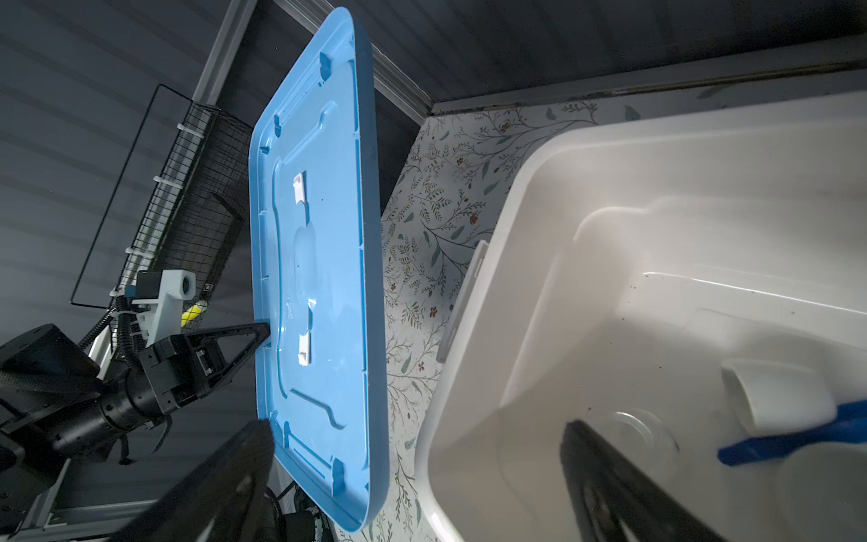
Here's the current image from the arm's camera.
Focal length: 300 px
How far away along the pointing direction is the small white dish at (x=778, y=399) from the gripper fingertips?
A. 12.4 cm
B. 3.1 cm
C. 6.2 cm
C.
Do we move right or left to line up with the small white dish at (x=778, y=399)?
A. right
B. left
A.
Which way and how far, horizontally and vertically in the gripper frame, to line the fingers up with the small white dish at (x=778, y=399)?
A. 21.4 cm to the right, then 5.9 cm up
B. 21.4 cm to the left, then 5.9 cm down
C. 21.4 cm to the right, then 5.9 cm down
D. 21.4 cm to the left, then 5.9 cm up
C.
